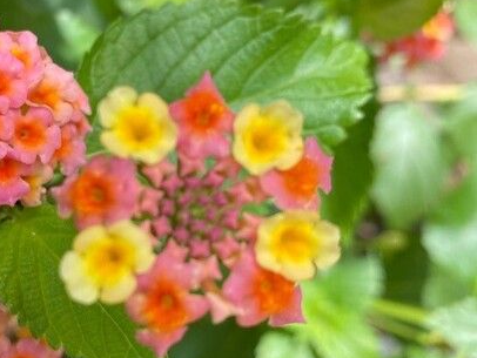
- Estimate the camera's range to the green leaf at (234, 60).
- 14.2 centimetres.
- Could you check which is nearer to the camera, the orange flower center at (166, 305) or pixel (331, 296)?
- The orange flower center at (166, 305).
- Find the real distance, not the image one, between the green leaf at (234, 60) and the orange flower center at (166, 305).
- 3.2 centimetres.
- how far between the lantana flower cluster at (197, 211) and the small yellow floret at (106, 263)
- 1.3 centimetres.
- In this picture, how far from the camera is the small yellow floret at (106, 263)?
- 12.1 centimetres.
